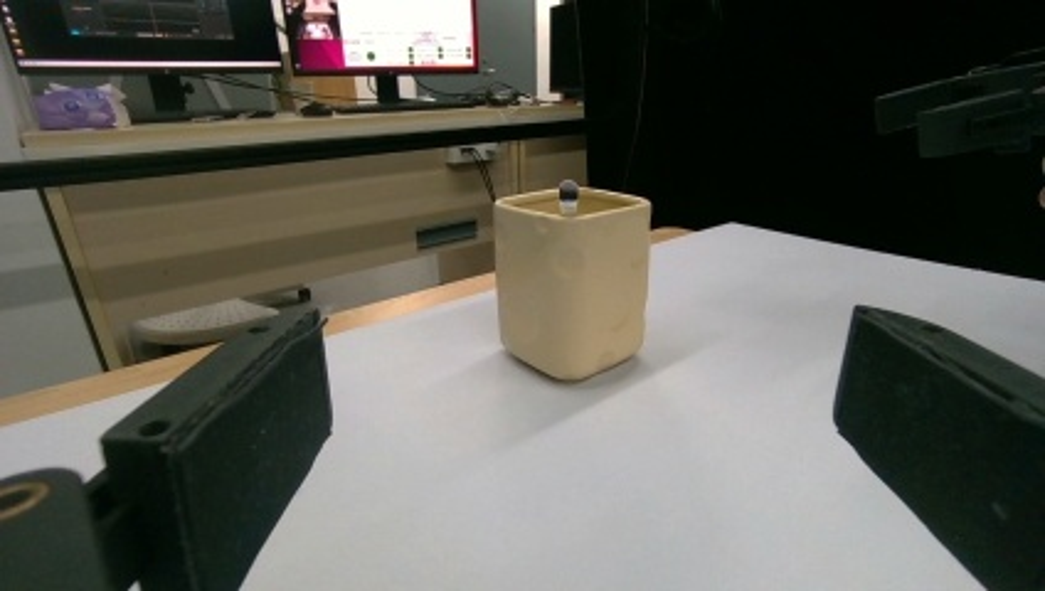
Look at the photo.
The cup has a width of 0.096 m.
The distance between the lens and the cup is 0.310 m.
